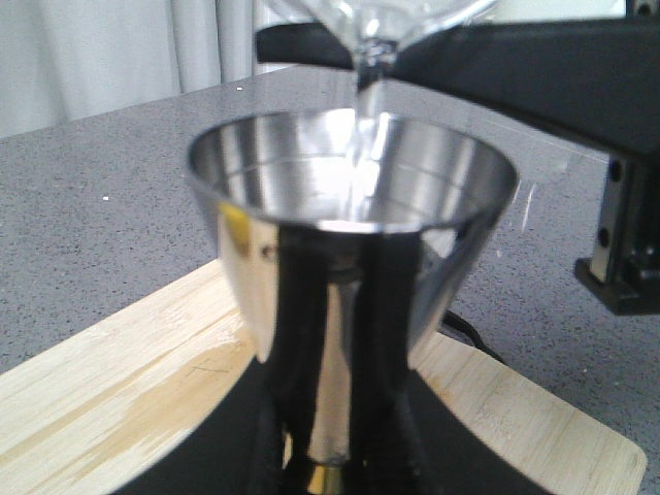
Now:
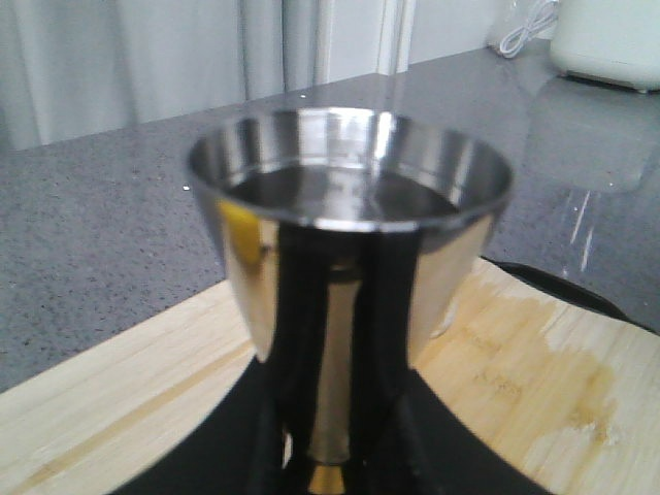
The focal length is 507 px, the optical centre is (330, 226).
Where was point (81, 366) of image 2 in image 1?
out of view
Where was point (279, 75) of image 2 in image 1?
[216, 67]
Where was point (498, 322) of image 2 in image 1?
hidden
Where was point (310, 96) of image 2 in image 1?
[248, 88]
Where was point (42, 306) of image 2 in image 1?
out of view
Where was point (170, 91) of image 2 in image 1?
[100, 86]
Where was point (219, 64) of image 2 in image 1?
[150, 59]
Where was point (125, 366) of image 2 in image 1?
[21, 397]
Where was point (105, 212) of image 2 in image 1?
[23, 227]
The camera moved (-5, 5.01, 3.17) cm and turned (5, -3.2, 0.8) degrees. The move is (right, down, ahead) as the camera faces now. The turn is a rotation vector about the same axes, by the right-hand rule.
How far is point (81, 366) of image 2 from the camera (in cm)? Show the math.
In image 1: out of view, so can't triangulate
Depth by eye ≈ 23.2 cm
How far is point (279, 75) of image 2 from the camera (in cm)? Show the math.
In image 1: (216, 67)
Lens distortion: small
With the camera's turn undone = (216, 67) rotated by (-5, 3.2, -0.8) degrees = (246, 117)
Parallax in y = 117 - 75 = 42 px
Pixels from centre = 117 - 226 = -109 px
Depth = (focal length × move down - pixels from centre × move ahead) / parallax = (507 × 5.01 - (-109) × 3.17) / 42 = (2540.07 - (-345.53)) / 42 = 2885.6 / 42 = 68.7 cm
